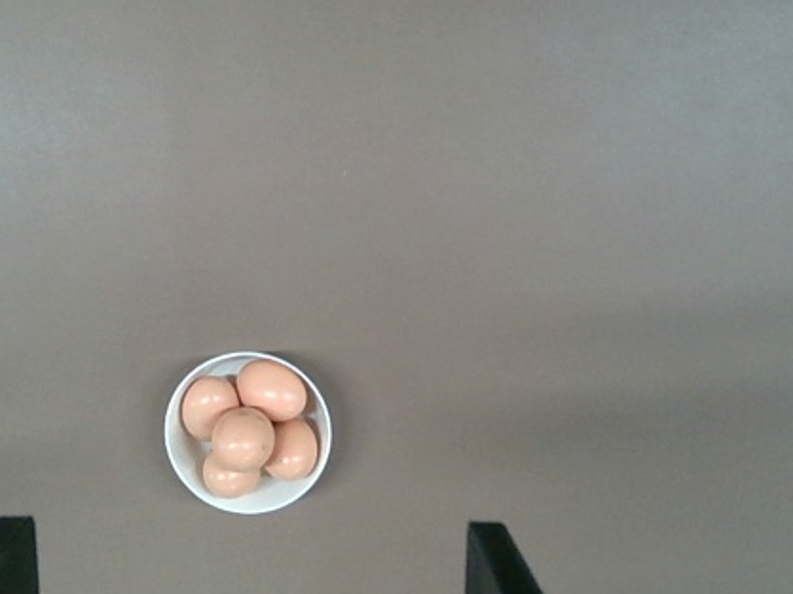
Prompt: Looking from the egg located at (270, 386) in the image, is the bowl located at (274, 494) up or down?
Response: down

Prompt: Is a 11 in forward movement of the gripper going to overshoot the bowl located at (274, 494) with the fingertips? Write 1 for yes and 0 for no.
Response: 0

